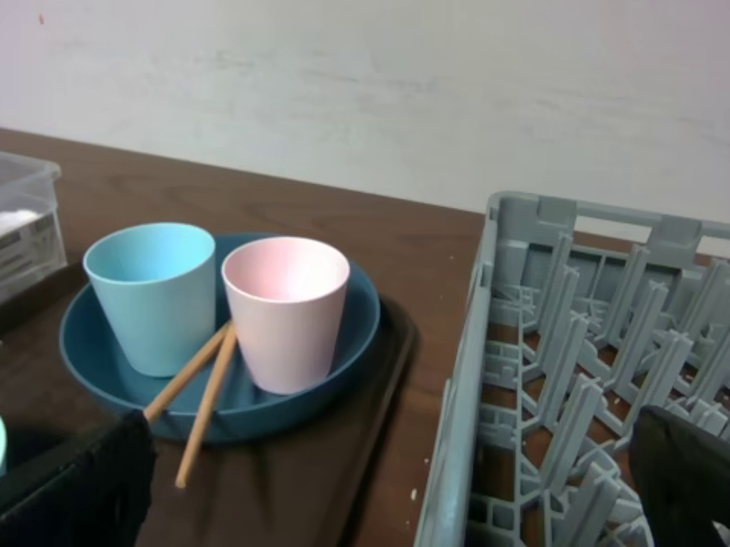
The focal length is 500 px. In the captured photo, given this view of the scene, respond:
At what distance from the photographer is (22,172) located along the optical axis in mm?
404

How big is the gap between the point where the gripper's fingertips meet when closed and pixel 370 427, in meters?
0.22

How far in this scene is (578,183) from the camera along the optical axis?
54.5 cm

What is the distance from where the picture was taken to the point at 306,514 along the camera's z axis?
10.08 inches

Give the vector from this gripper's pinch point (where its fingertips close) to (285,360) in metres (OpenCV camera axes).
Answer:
(-0.049, 0.017, 0.197)

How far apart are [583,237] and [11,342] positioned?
54.8cm

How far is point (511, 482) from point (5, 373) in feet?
1.08

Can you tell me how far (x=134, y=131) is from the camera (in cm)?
70.7

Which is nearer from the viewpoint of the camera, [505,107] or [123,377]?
[123,377]

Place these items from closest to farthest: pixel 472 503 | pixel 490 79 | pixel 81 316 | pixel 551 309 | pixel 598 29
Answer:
pixel 472 503 → pixel 81 316 → pixel 551 309 → pixel 598 29 → pixel 490 79

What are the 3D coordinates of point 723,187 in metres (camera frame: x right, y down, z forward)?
(0.375, -0.090, 0.499)

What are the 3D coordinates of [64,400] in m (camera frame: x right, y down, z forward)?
(-0.189, 0.080, 0.315)

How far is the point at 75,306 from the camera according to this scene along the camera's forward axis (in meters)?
0.32

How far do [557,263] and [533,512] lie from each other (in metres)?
0.20

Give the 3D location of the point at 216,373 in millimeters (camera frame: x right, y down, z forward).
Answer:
(-82, 55, 277)

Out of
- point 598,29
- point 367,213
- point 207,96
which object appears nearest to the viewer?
point 598,29

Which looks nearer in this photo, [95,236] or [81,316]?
[81,316]

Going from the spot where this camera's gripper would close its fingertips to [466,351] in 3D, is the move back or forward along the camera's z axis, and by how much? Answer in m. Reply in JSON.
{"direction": "forward", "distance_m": 0.127}

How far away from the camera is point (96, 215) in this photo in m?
0.54

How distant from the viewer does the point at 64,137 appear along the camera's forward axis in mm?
754

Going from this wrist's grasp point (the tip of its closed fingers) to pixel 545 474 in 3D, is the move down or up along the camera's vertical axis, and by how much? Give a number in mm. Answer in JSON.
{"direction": "down", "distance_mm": 73}

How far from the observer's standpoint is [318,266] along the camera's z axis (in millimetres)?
320

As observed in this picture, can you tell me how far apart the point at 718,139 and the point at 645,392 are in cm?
33.4

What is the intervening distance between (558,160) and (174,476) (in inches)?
18.89

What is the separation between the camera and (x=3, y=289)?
37.4cm

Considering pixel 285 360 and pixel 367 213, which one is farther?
pixel 367 213

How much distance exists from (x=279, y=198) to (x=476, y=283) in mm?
383
